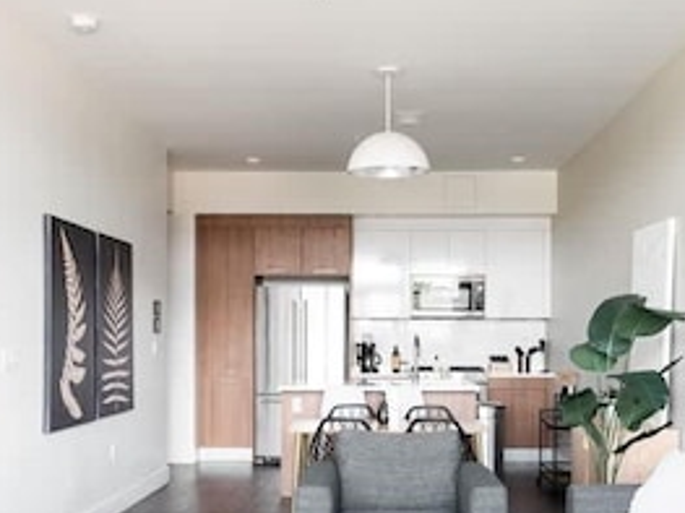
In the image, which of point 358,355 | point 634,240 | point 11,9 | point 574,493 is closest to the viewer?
point 574,493

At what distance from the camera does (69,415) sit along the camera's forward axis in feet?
17.7

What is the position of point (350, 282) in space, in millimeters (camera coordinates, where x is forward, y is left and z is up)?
(9240, -92, -296)

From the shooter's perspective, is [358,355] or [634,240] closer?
[634,240]

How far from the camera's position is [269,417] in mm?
9065

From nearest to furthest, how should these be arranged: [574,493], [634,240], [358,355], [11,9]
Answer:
[574,493] < [11,9] < [634,240] < [358,355]

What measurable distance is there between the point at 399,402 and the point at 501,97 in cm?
230

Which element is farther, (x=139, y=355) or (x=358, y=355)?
(x=358, y=355)

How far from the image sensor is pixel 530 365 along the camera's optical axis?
30.2ft

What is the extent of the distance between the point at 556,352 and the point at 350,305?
7.17ft

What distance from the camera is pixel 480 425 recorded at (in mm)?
6238

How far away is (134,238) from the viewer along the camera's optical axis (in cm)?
690

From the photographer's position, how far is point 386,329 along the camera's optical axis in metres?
9.39

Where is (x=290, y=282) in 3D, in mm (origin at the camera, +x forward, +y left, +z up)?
(9248, 534, -297)

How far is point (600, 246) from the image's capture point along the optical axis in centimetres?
715

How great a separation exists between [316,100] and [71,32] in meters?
1.86

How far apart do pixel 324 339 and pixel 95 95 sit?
3863mm

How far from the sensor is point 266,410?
9.06m

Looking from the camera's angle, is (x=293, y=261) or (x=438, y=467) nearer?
(x=438, y=467)

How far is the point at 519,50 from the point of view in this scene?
17.4 ft

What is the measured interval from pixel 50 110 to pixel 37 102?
18 centimetres

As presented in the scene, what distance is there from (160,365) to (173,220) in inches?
85.1

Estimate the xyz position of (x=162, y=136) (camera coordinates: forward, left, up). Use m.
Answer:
(7.52, 1.48, 0.97)
